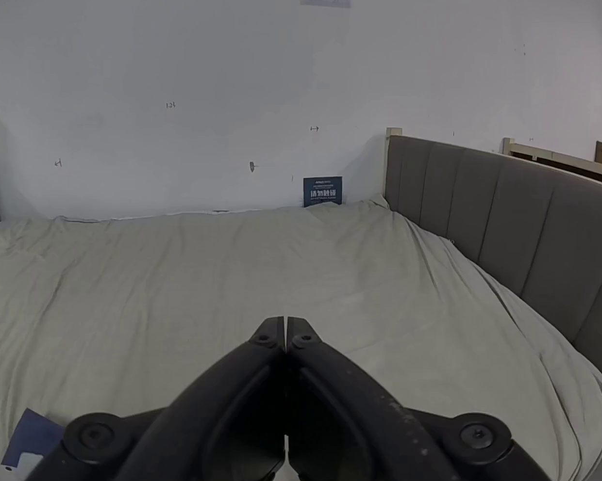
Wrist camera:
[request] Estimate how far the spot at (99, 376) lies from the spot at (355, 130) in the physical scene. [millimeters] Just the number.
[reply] 1220
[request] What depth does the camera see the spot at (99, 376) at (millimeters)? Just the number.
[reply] 353
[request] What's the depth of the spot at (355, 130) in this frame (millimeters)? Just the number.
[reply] 1141
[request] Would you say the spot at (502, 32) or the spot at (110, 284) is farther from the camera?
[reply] spot at (502, 32)
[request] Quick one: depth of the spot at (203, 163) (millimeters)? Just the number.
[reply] 1096
